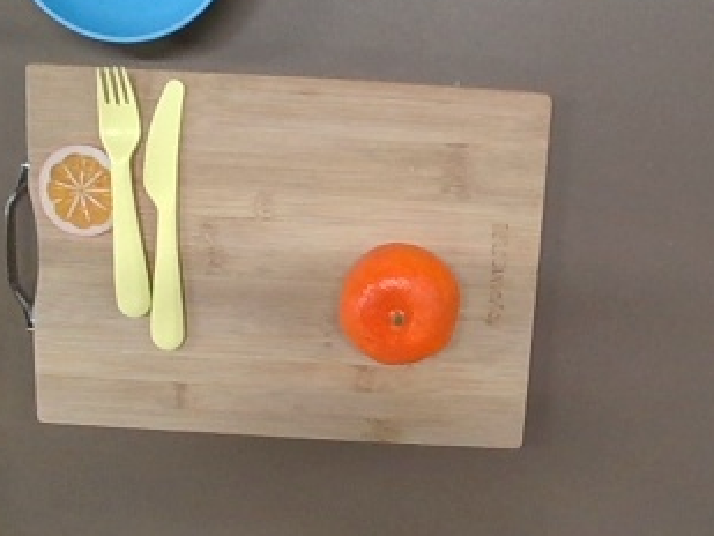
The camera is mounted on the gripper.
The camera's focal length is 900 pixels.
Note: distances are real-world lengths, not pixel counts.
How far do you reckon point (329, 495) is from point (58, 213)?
I get 261 millimeters.
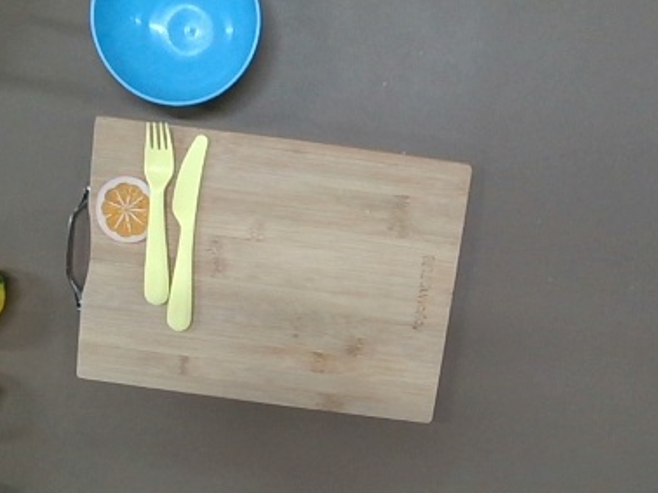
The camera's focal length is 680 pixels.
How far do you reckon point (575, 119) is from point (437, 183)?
I get 134 millimeters.
